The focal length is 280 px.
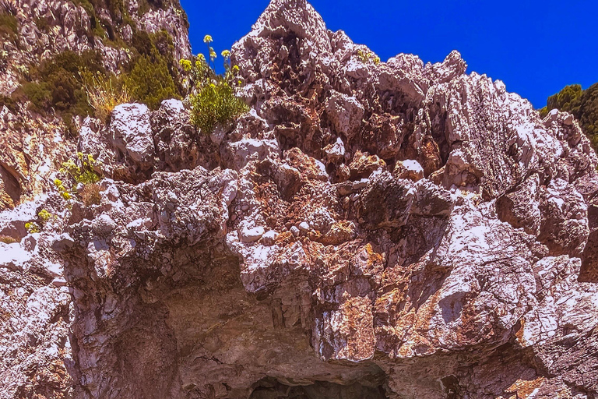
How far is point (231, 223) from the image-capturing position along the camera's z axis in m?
3.21

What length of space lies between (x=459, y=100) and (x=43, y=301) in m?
5.98

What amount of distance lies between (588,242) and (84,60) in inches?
389

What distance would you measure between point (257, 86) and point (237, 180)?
4.67ft

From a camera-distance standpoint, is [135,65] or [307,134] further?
[135,65]

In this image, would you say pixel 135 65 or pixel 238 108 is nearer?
pixel 238 108

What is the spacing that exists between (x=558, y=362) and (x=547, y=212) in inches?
63.7

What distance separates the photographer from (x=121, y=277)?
3.16m

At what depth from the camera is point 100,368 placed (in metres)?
3.34

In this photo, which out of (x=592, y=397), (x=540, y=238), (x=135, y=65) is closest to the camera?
(x=592, y=397)

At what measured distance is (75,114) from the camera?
18.8 feet

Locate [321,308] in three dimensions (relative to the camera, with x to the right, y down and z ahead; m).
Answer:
(0.26, 1.28, 3.24)

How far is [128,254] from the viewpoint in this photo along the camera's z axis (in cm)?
305

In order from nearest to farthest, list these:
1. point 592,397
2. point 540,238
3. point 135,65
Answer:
point 592,397 < point 540,238 < point 135,65

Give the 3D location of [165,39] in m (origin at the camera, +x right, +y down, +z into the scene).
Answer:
(-4.29, -5.14, 8.88)

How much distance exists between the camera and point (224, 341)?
393 centimetres

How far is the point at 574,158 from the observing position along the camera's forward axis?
3617 millimetres

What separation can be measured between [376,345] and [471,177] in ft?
7.50

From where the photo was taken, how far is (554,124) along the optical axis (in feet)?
12.4

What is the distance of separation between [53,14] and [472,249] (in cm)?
1009

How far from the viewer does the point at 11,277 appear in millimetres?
3623

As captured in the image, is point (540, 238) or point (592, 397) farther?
point (540, 238)

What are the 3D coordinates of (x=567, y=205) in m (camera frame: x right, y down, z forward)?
(3.21, 0.07, 3.31)
